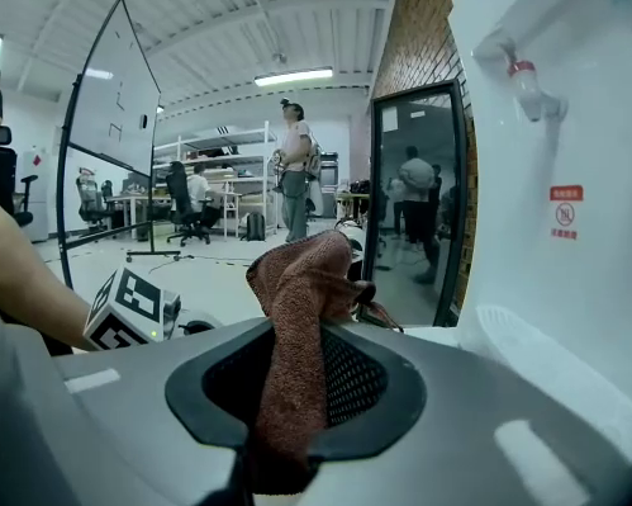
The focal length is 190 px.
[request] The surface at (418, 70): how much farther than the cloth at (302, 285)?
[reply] 0.80 m
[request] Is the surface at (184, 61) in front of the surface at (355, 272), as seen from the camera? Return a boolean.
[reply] False
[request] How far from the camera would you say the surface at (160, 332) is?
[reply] 0.16 m
